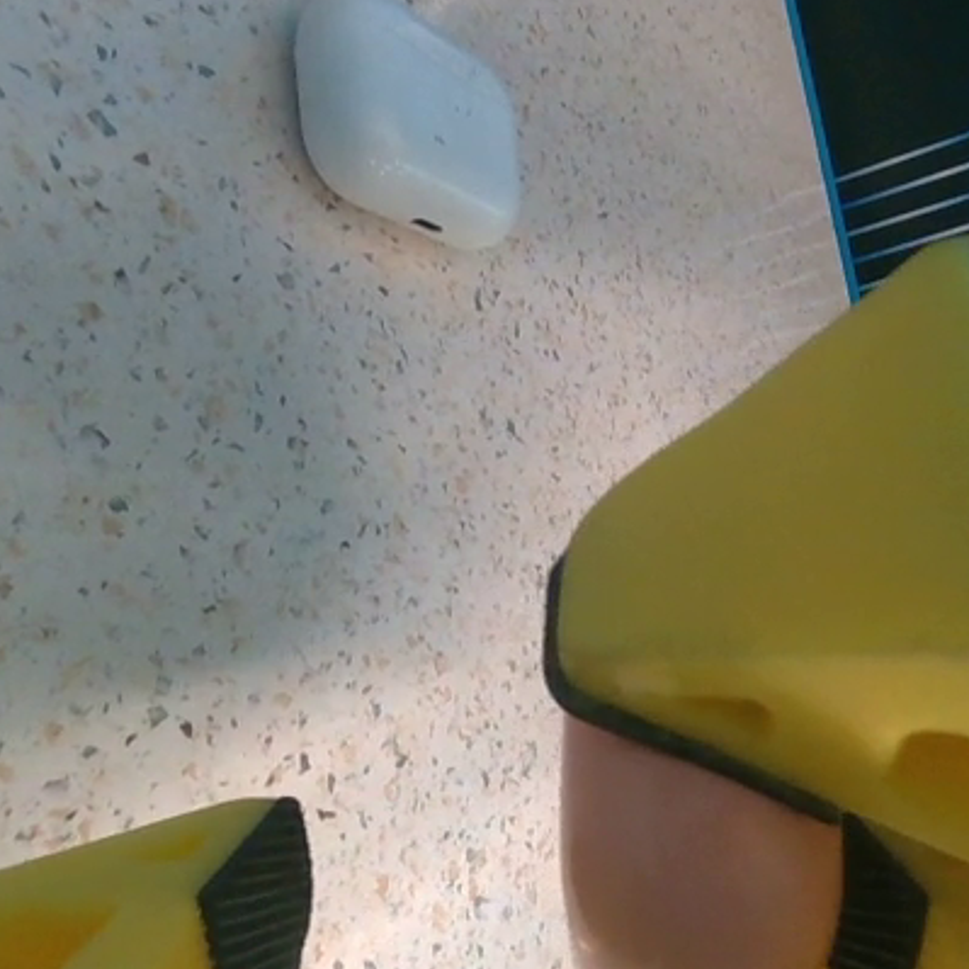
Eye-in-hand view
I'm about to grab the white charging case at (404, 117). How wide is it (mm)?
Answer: Something like 58 mm.
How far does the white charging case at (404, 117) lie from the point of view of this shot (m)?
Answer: Looks like 0.185 m.
